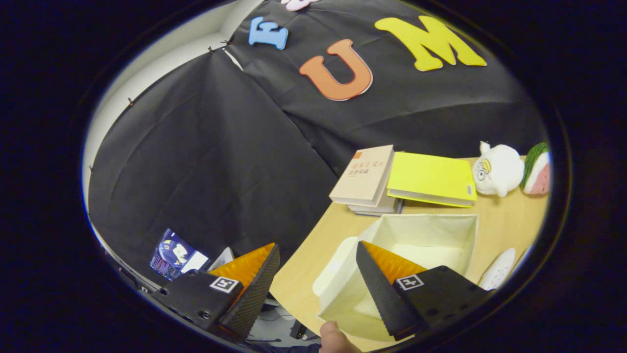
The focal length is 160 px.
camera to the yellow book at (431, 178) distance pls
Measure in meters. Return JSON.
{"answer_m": 0.363}
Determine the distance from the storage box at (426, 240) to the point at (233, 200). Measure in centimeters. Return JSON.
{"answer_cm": 88.9}
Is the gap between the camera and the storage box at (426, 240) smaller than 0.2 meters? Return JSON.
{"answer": false}
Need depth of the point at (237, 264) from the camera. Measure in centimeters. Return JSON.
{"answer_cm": 9.0}
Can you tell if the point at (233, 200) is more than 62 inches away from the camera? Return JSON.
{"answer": false}
